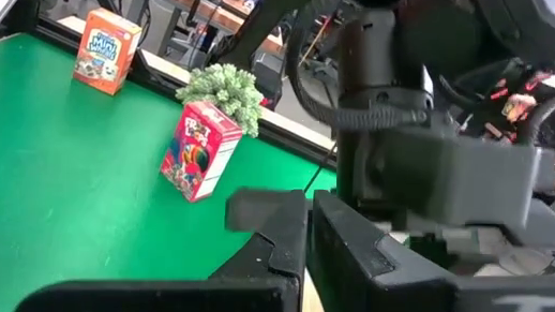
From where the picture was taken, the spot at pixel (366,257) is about 7 centimeters away.
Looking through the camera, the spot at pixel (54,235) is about 35 centimeters away.
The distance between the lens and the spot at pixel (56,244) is 34 centimeters.
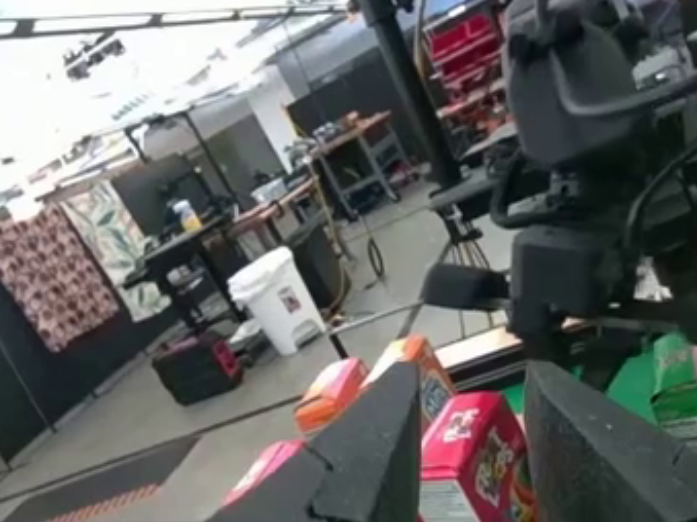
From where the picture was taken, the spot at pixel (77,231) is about 611 centimeters away.
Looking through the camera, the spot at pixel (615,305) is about 36 centimeters away.
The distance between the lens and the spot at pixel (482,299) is 40 centimeters.
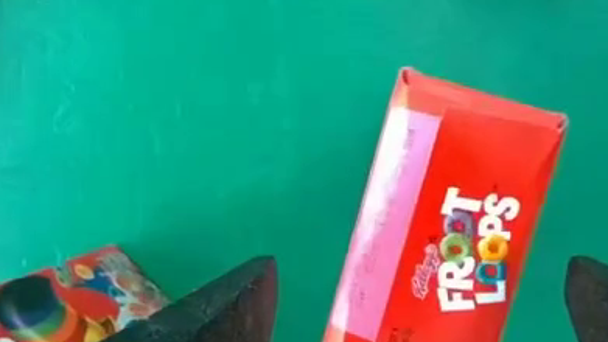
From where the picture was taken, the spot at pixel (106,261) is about 25 centimeters away.
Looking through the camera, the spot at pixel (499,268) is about 12 centimeters away.
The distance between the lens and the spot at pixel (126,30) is 26 centimeters.
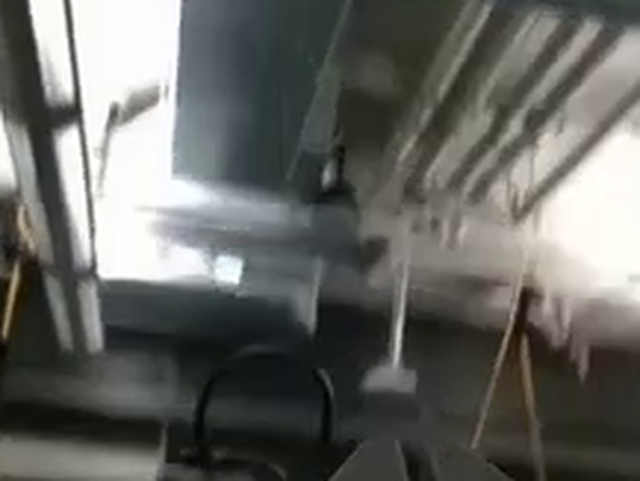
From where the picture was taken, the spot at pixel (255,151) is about 329 centimeters away.
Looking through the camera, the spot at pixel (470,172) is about 395 centimeters away.
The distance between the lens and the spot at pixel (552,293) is 476 centimeters.
